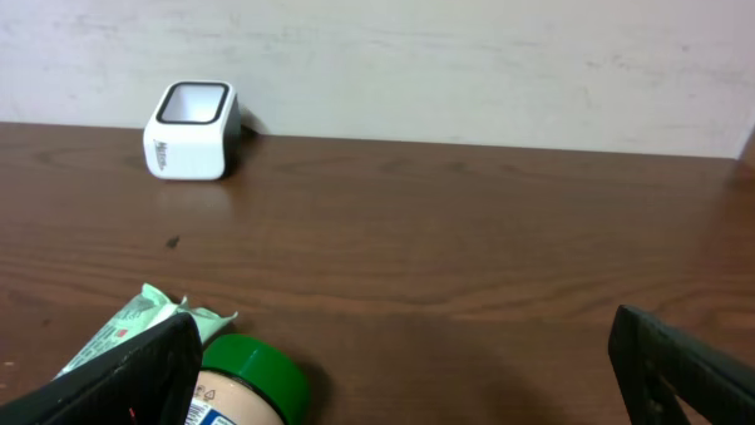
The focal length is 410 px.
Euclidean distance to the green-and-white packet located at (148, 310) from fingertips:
24.1 centimeters
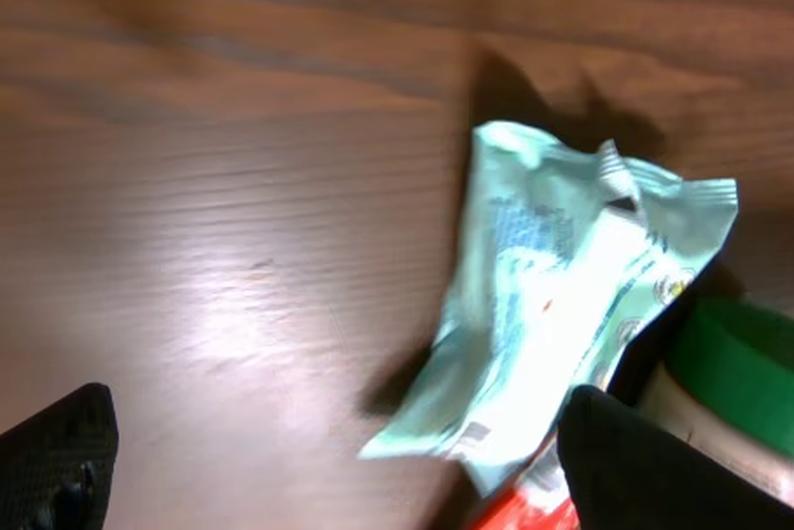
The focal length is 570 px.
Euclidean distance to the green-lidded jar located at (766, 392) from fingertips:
14.9 centimeters
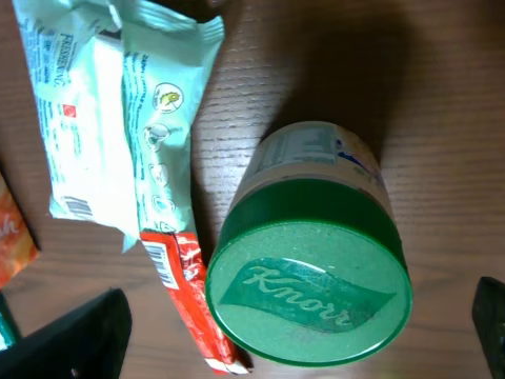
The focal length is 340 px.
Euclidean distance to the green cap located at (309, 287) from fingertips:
1.1 centimeters
